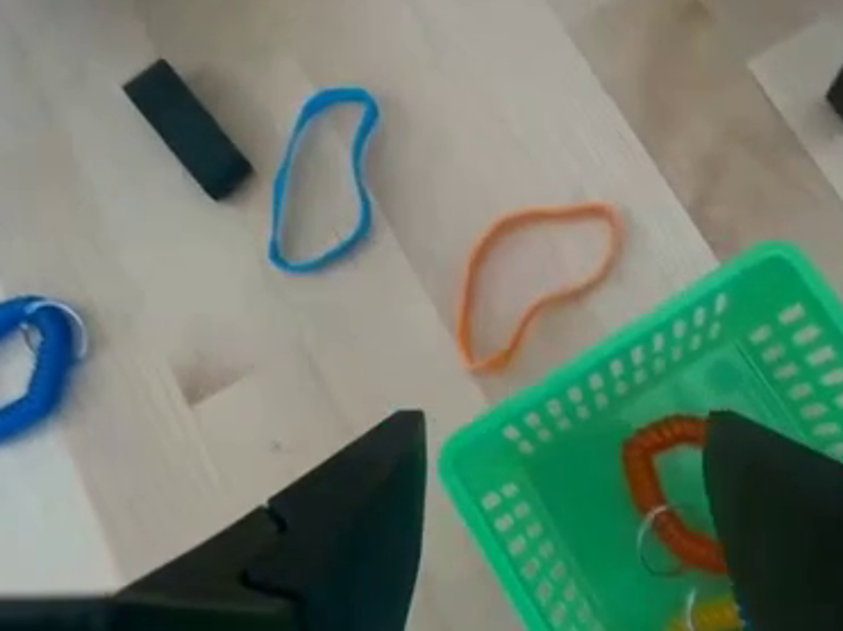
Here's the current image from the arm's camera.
> Does a move to the right take the gripper away from the green basket at (753, 348)?
Nope
> Going straight, would the gripper come within 5 cm of the orange coil at (678, 432)?
Nope
> Would the gripper's fingertips be past the green basket at (753, 348) after a 6 cm push forward?
Nope
